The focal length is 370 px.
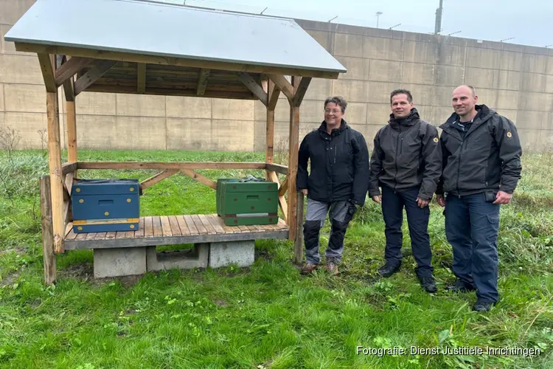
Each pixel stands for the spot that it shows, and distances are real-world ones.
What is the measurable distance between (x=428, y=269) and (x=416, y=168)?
46.2 inches

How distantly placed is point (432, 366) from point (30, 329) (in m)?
3.37

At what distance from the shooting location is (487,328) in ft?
10.8

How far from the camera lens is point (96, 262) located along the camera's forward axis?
4.34 metres

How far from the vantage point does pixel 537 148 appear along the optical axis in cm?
2270

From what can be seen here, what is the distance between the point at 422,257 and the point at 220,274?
2.44 meters

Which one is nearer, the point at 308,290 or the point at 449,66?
the point at 308,290

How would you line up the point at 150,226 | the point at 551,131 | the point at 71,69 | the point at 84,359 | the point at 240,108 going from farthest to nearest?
the point at 551,131 > the point at 240,108 > the point at 150,226 > the point at 71,69 > the point at 84,359

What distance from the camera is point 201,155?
15328 mm

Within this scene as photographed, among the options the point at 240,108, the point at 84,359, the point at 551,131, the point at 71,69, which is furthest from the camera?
the point at 551,131

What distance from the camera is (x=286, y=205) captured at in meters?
5.28

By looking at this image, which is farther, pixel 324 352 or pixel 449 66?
pixel 449 66

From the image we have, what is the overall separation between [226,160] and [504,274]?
34.3ft

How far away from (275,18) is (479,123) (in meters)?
3.10

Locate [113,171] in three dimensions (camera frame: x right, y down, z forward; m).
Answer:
(-4.57, -0.36, 10.39)

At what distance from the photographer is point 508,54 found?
21.4 m

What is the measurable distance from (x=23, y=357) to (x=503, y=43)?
25540 mm

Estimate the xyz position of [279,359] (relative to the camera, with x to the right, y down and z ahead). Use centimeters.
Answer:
(2, 136, 289)

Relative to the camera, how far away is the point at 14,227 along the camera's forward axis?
595cm

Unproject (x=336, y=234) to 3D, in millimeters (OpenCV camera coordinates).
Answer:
(759, 629, 4691)

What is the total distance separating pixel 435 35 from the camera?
65.8 ft

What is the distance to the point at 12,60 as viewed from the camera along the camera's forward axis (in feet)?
49.9

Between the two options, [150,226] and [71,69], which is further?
[150,226]
